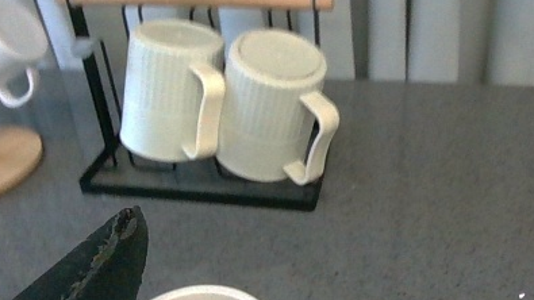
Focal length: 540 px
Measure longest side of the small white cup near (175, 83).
Around 12.2 centimeters, longest side.
